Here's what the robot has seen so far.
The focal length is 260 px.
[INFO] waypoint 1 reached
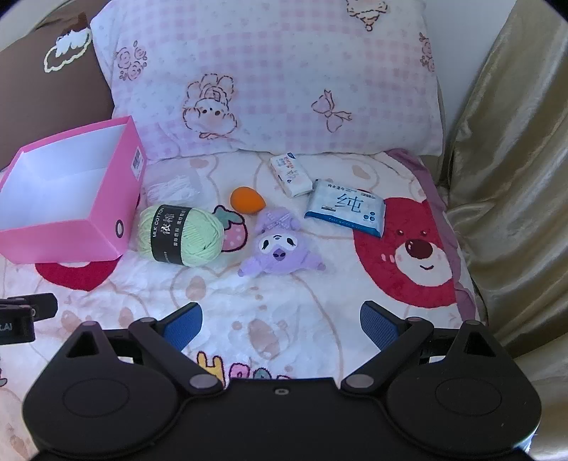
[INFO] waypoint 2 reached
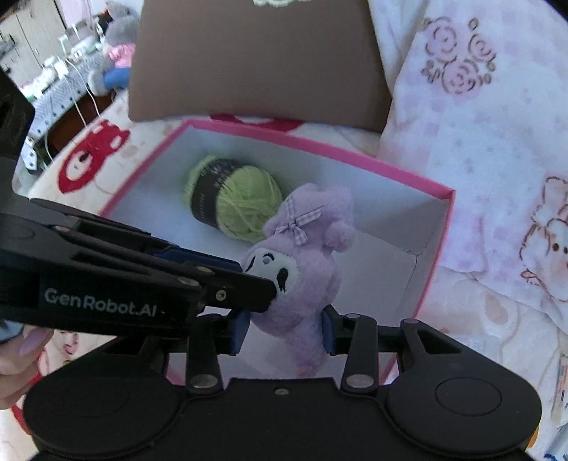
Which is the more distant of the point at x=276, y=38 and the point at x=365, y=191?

the point at x=276, y=38

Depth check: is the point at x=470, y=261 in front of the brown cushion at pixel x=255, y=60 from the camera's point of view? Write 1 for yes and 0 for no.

1

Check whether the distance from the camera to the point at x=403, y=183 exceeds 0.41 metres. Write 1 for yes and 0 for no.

0

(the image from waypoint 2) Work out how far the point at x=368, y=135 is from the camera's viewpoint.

0.320 metres

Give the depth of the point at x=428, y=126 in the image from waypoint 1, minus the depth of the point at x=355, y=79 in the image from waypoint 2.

0.179 metres

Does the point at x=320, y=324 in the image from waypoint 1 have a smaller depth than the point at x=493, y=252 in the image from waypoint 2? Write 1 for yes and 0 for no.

0

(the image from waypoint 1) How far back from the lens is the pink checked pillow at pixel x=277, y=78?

0.372 metres

